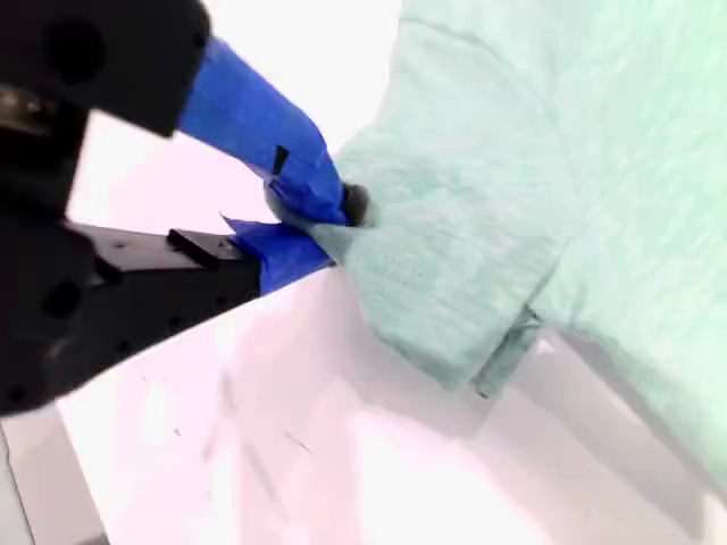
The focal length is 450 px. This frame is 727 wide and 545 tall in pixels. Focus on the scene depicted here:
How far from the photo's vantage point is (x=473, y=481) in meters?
0.097

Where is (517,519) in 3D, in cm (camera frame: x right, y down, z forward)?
(3.1, 5.0, 9.2)

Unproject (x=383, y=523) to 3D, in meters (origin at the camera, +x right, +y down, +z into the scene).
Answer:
(0.004, 0.061, 0.111)

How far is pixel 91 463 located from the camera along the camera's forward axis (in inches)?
8.10

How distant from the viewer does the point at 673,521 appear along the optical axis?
7.6cm

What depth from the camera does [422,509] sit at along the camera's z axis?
10.5 cm

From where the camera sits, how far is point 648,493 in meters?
0.078

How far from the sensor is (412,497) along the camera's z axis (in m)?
0.106

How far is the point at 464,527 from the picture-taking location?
99 mm

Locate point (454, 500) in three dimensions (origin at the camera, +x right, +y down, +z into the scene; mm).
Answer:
(20, 50, 100)

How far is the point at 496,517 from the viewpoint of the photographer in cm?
9.5

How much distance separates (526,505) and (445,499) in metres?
0.018

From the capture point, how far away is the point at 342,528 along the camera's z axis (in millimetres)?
119
